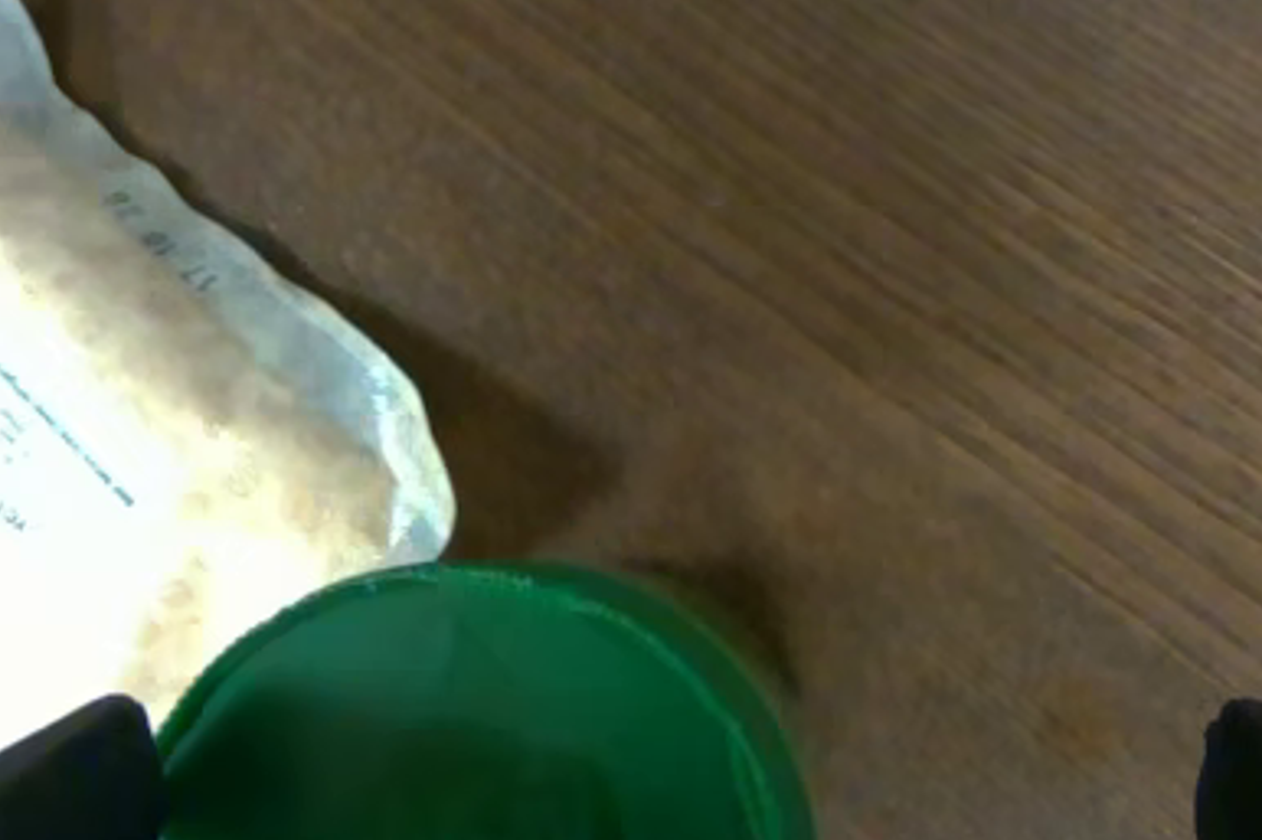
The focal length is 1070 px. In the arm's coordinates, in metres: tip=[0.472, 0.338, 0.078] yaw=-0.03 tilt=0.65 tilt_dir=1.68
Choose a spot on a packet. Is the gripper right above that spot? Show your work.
Packet: at (24, 442)
Going straight down, the gripper lands at: (662, 762)
Error right in the picture ~ -0.112 m
Error up in the picture ~ 0.039 m
Picture right, in the arm's axes = (cos(yaw), sin(yaw)) = (cos(-0.03), sin(-0.03)) = (1.000, -0.030)
Picture up, in the arm's axes = (-sin(yaw), cos(yaw)) = (0.030, 1.000)
Move = error right * picture right + error up * picture up = -0.112 * (1.000, -0.030) + 0.039 * (0.030, 1.000) = (-0.111, 0.042) m
New position = tip + move = (0.472, 0.338) + (-0.111, 0.042) = (0.361, 0.380) m
Length of the move = sqrt((-0.111)**2 + 0.042**2) = 0.119 m
Lined up (within 0.02 m)? 0.119 >= 0.02, so no
